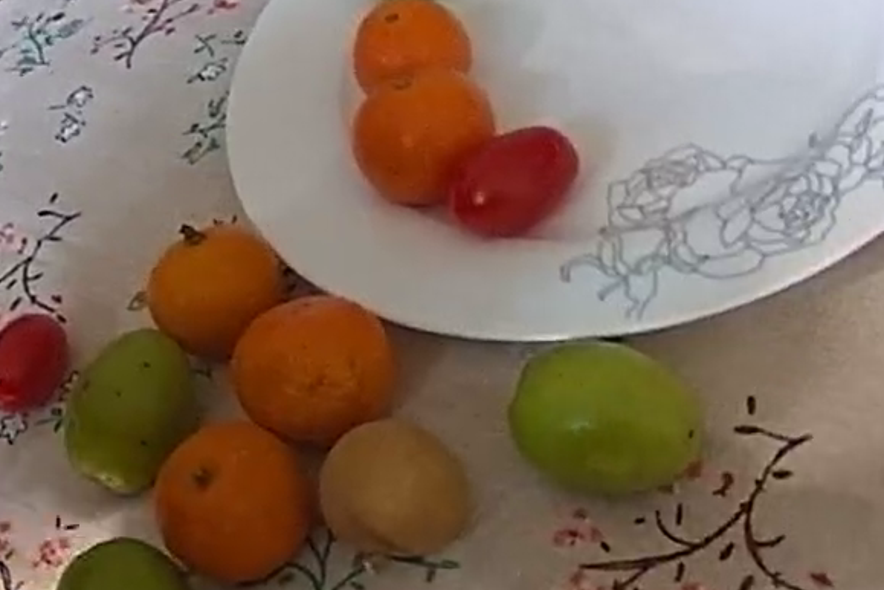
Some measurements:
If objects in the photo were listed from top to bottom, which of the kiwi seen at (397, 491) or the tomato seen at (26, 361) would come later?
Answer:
The kiwi
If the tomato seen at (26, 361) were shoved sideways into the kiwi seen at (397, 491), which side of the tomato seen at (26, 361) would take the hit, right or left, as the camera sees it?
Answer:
Right
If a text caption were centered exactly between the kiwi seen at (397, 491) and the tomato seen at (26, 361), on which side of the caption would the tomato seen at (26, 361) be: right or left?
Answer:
Left
